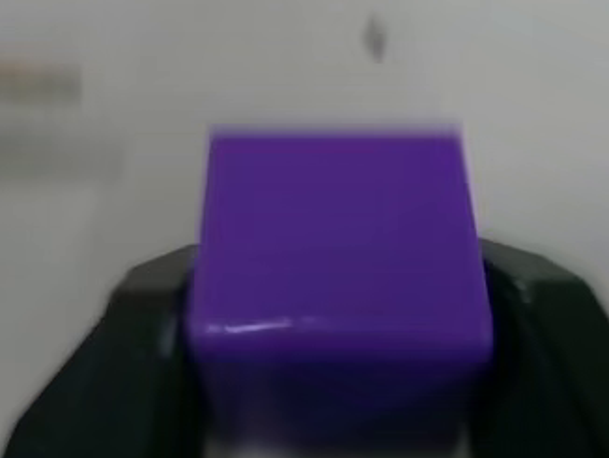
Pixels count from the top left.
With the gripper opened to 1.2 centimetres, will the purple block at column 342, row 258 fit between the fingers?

Nope

